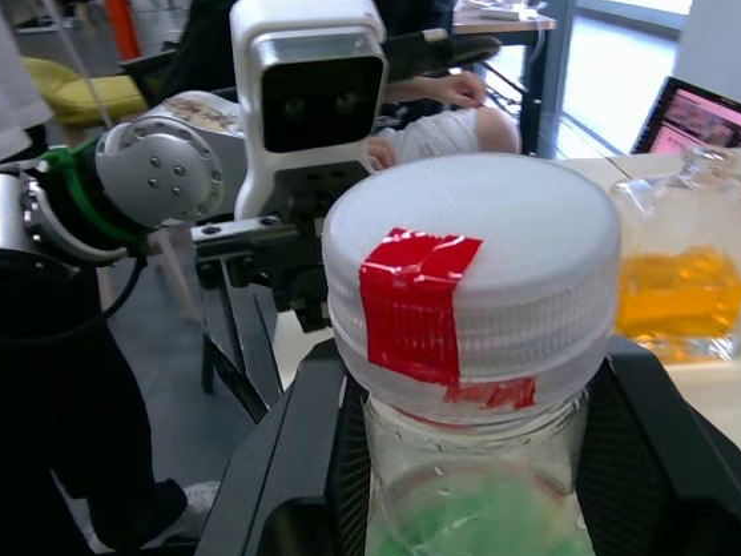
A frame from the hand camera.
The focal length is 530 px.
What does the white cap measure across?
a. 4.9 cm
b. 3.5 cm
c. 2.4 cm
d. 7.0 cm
b

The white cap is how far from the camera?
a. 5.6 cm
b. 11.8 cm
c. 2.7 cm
a

